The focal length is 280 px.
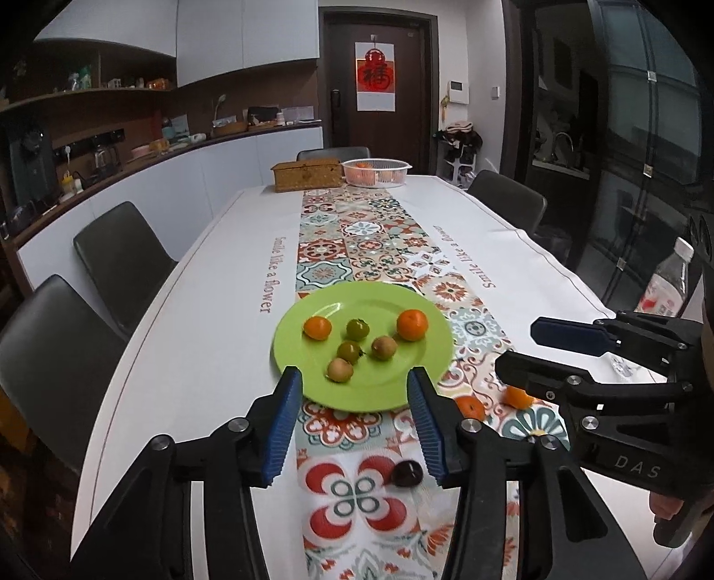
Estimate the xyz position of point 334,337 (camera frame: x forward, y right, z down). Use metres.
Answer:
(0.349, -0.029, 0.061)

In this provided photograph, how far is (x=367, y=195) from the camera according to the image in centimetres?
88.0

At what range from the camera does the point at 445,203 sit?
823 millimetres

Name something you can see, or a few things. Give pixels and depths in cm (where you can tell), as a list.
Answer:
- plastic bottle (663, 285)
- green plate (394, 398): 26.0 cm
- wicker box (306, 174): 94.3 cm
- dark fruit (407, 473): 19.2 cm

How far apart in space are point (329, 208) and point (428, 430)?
0.76 metres

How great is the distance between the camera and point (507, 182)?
751 mm

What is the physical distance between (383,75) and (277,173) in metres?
1.73

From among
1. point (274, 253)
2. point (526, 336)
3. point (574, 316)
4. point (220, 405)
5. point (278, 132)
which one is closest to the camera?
point (220, 405)

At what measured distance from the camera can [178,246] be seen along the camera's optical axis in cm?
126.8

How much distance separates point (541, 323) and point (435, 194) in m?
0.85

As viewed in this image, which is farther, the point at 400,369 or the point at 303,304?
the point at 303,304

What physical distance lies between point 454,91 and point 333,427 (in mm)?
2526

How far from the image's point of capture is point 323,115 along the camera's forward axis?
5.929 feet

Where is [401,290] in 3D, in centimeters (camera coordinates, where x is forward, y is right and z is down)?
(40.4, 6.5, 0.1)

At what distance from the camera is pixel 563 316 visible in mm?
375

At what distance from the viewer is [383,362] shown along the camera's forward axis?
31.4 centimetres

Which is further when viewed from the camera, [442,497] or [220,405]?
[220,405]

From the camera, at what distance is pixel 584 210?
43.23 inches
